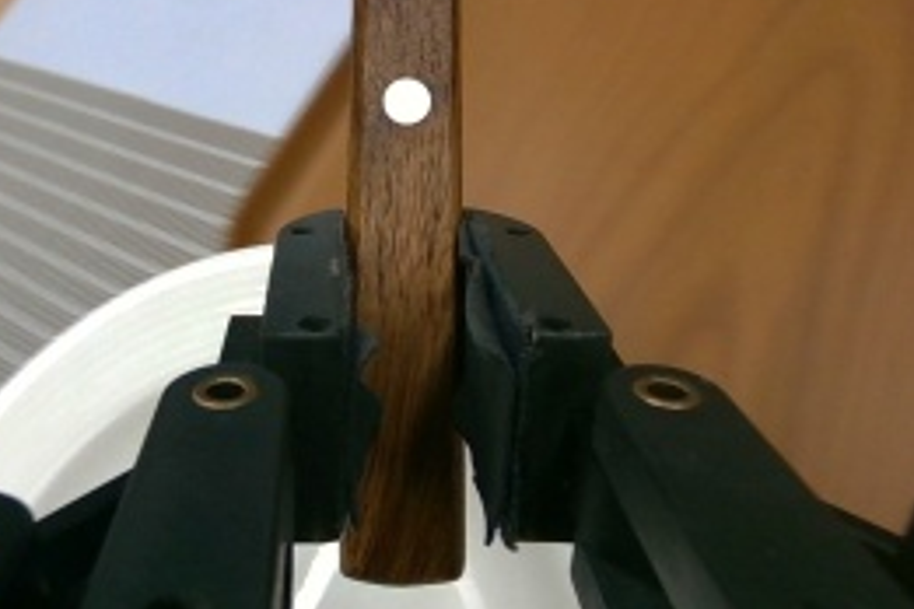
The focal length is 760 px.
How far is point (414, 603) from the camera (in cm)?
17.8
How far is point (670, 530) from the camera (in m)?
0.06
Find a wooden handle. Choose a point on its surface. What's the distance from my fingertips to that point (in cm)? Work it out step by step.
Where the fingertips would meet: at (421, 321), depth: about 11.2 cm
Wooden handle: at (400, 544), depth: about 10.0 cm
Forward = object depth - fingertip depth = 10.0 - 11.2 = -1.2 cm
Right of the fingertips: about -0.4 cm
Down from the fingertips: about 2.9 cm
Straight-line distance = sqrt(forward^2 + right^2 + down^2) = sqrt((-1.2)^2 + (-0.4)^2 + 2.9^2) = 3.2 cm
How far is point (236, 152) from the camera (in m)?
0.28
